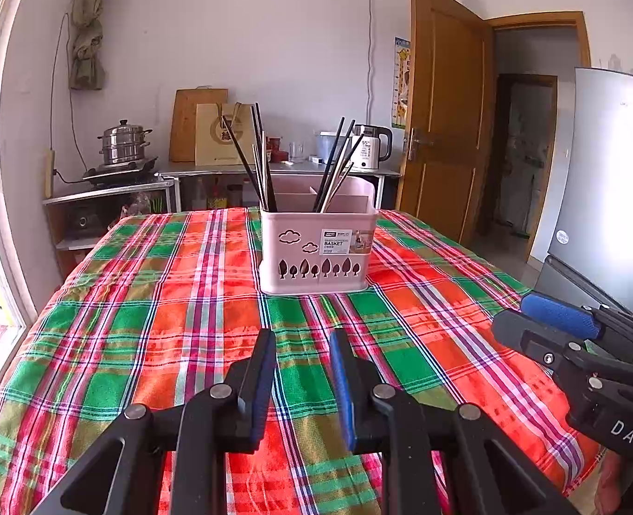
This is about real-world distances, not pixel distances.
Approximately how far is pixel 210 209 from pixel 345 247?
53.04 inches

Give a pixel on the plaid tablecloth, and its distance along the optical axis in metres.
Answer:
(197, 309), 0.313 metres

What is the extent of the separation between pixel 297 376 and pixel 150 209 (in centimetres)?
123.3

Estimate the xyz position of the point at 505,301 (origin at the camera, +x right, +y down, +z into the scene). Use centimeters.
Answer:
(30.4, 6.8, 38.2)

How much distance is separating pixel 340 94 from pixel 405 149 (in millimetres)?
584

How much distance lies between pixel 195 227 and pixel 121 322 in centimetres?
32.4

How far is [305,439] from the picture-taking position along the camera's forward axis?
0.611ft

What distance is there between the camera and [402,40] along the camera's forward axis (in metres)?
1.50

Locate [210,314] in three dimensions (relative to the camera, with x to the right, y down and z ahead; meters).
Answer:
(-0.122, 0.066, 0.311)

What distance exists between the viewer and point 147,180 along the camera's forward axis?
1102mm

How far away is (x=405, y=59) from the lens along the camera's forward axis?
1579 mm

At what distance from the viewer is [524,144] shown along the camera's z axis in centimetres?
286.2

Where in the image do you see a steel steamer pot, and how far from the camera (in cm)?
(125, 145), 108.9 cm

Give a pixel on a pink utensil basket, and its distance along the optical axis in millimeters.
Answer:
(318, 249), 356 millimeters

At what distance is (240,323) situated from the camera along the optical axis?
30.6cm

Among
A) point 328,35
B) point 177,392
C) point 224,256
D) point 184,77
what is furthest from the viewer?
point 328,35

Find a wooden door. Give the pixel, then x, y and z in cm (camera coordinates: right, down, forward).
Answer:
[443, 114], at (74.4, -82.6, 139.2)

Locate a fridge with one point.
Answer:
[615, 179]

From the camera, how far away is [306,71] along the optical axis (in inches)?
58.18

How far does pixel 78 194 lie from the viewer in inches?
37.56

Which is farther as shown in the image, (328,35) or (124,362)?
(328,35)

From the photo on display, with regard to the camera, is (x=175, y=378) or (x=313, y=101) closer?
(x=175, y=378)
